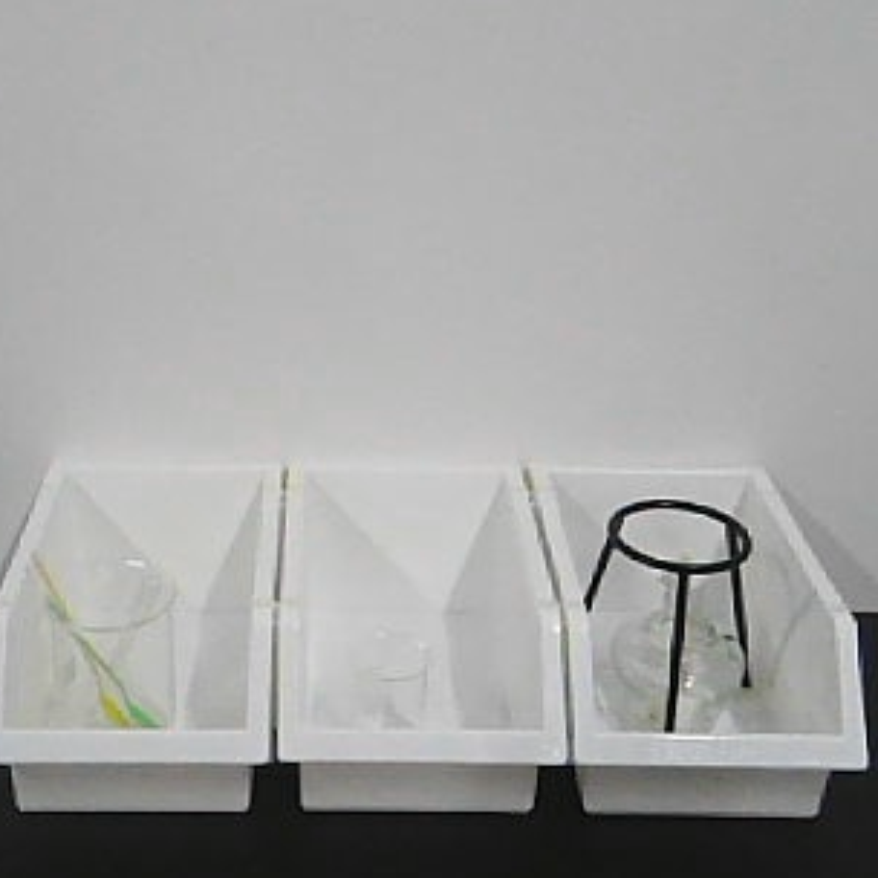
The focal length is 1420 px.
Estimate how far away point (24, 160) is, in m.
0.855
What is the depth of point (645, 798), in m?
0.786
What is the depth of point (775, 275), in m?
0.886
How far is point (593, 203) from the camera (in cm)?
86.4
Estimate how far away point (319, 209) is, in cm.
87.0
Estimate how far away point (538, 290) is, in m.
0.888
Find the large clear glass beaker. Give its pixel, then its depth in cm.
(108, 622), 96.0 cm
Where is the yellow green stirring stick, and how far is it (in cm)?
(119, 703), 86.6 cm
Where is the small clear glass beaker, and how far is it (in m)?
(388, 662), 0.904 m
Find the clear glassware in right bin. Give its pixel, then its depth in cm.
(671, 659), 85.5 cm
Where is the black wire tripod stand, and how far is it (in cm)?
(613, 544), 92.7 cm
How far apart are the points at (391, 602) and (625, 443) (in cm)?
18.9
